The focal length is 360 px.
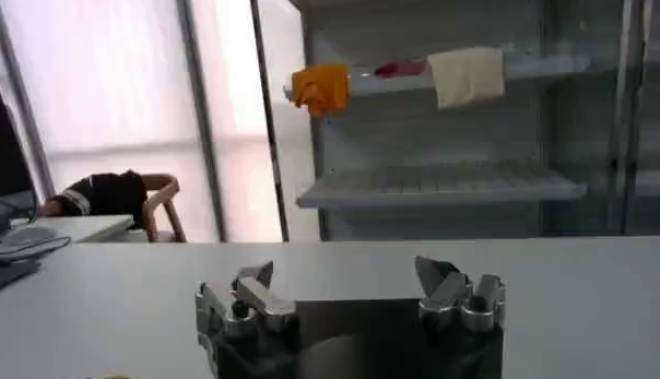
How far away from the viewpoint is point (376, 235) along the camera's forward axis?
1.586 m

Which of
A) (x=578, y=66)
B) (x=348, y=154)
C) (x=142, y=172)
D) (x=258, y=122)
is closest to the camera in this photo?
(x=578, y=66)

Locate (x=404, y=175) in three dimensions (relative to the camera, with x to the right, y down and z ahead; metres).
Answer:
(0.287, -0.055, 1.381)

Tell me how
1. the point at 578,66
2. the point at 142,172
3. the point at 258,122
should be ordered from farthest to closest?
the point at 142,172, the point at 258,122, the point at 578,66

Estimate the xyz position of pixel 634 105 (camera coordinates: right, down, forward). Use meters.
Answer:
(0.754, -0.208, 0.870)

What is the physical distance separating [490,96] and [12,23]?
261.9 centimetres

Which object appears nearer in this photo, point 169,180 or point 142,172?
point 169,180

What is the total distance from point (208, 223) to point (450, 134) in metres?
1.434

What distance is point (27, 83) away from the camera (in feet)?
7.215

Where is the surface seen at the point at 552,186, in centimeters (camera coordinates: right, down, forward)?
(68.0, -1.0, 108.2)

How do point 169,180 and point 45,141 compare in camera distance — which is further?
point 45,141

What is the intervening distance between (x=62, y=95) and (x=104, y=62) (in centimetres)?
37.7

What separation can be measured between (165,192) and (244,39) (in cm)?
82.9

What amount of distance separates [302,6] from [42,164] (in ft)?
6.685

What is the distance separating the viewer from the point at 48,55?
2114mm

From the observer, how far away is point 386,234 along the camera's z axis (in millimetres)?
1572

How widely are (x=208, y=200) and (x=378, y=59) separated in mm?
1236

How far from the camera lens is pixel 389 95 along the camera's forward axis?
4.772 ft

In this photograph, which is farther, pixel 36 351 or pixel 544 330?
pixel 36 351

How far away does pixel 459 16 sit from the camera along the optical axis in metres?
1.350

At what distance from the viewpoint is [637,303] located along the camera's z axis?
0.398 m

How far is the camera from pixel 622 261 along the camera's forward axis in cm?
48.9

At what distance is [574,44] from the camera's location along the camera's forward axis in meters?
1.136
